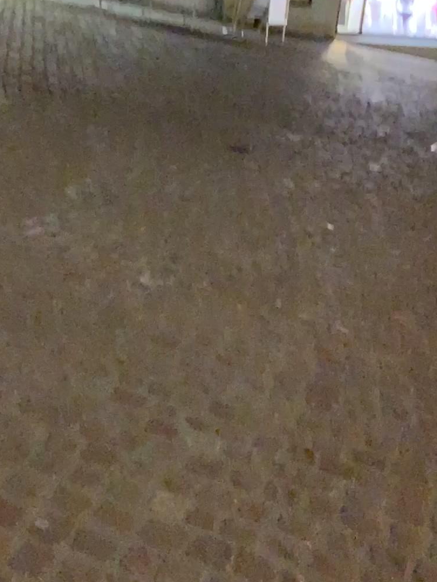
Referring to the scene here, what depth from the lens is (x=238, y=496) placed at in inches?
89.7

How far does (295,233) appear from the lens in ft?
14.1

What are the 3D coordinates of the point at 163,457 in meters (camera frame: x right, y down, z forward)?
(-0.14, 0.42, 2.38)

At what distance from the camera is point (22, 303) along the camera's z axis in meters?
3.08

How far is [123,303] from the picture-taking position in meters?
3.22

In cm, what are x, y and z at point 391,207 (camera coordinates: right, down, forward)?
(92, -45, 496)

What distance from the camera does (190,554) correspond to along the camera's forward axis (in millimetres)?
2039

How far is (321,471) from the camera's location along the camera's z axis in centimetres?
246

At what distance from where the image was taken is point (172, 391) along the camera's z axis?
8.87 ft

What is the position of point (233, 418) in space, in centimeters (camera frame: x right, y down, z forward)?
(4, 36, 263)

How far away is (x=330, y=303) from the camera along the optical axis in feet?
11.7

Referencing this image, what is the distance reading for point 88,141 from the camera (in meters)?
4.84

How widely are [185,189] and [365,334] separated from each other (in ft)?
5.11
